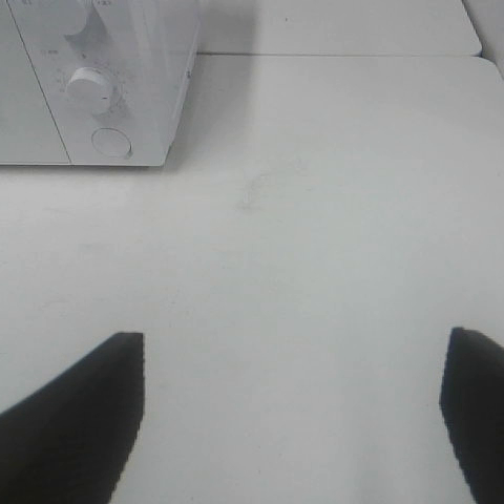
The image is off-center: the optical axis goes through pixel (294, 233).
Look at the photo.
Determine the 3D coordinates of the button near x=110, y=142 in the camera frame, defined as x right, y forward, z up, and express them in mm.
[-175, 502, 85]
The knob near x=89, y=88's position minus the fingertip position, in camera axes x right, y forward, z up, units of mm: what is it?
[-171, 321, 151]
